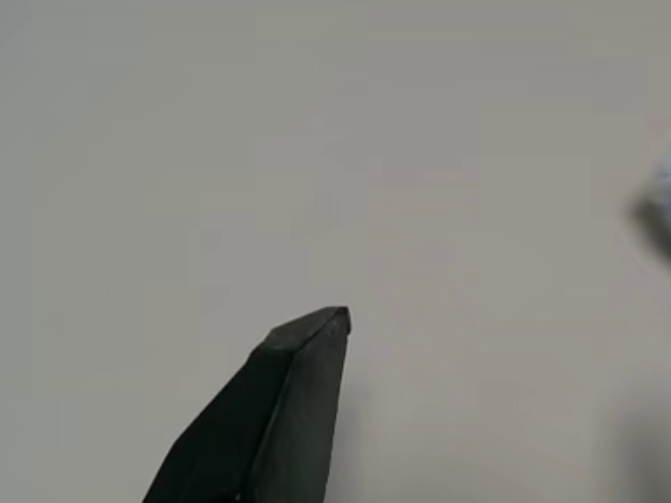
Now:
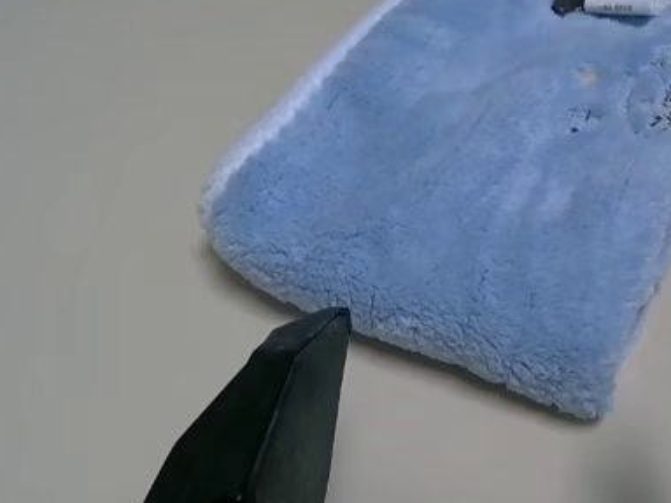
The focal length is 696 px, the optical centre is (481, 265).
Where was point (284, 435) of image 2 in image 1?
on the gripper
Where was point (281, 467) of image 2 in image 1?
on the gripper
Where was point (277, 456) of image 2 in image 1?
on the gripper
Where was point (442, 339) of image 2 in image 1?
out of view
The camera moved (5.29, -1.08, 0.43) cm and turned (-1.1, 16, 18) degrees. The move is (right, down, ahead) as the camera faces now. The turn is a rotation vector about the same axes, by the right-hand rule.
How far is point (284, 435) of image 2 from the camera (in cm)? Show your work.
Same point in image 1: it moves with the camera, so can't triangulate
Depth ≈ 9.2 cm
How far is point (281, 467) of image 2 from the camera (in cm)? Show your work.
Same point in image 1: it moves with the camera, so can't triangulate
Depth ≈ 8.9 cm
